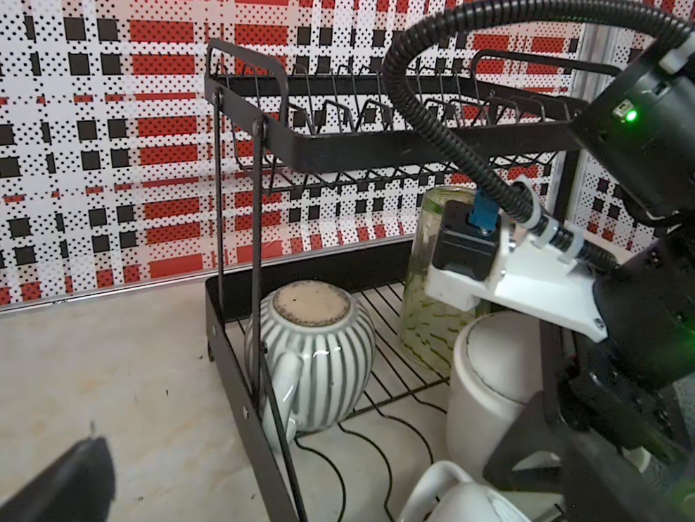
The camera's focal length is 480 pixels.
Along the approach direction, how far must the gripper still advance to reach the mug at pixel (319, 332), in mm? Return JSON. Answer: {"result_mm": 193}
